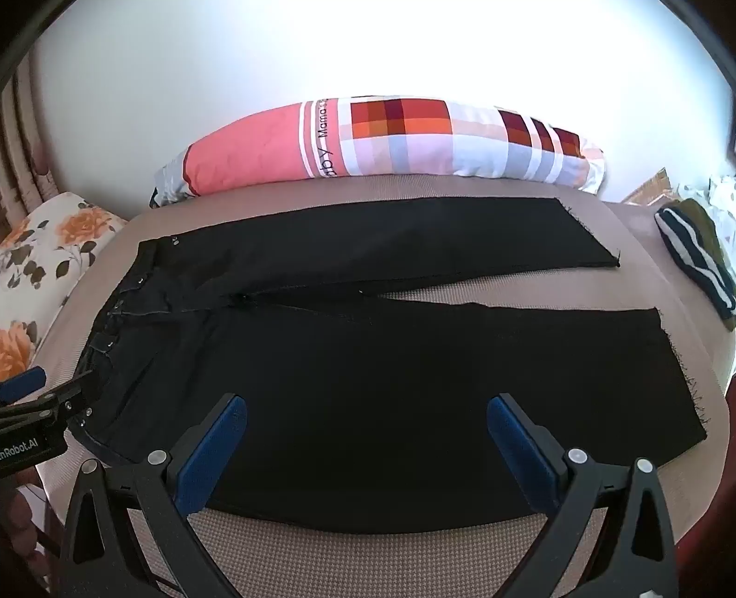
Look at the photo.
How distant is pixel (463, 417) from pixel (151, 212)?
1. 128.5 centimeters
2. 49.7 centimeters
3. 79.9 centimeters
3
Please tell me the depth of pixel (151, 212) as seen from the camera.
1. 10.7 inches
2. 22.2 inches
2
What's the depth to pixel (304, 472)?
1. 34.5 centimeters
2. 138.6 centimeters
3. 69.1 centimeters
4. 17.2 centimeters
4
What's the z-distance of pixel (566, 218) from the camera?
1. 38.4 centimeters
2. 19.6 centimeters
1
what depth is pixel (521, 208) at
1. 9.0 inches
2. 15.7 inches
2
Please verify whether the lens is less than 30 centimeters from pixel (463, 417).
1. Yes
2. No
1
